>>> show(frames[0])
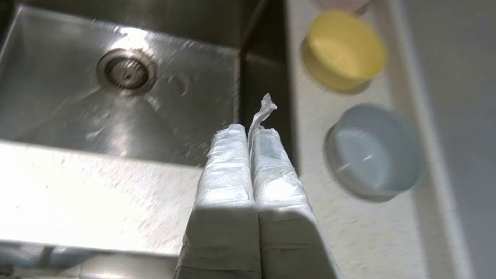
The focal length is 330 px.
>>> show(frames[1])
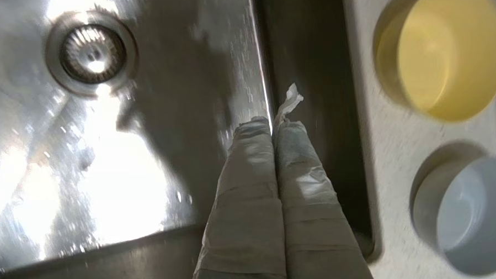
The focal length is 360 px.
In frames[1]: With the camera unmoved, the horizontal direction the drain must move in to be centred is right.
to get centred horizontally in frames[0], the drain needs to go right.
